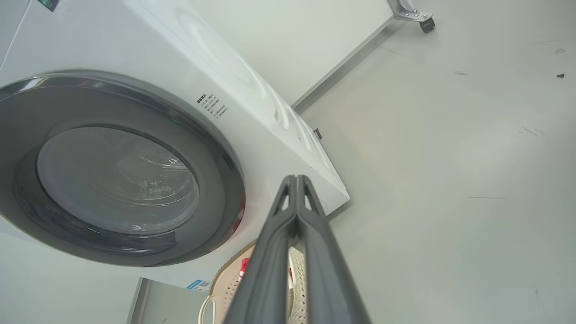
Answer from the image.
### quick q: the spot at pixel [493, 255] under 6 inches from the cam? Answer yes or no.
no

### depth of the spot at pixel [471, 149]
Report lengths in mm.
Looks like 477 millimeters.

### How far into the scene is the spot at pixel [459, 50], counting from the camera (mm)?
Looks like 657 millimeters.

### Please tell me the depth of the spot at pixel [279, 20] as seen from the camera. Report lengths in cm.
That's 81.5 centimeters.

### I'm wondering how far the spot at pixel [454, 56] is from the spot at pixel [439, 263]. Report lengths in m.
Somewhere around 0.619 meters.

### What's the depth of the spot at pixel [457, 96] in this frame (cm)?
I'd say 57.6 centimeters.

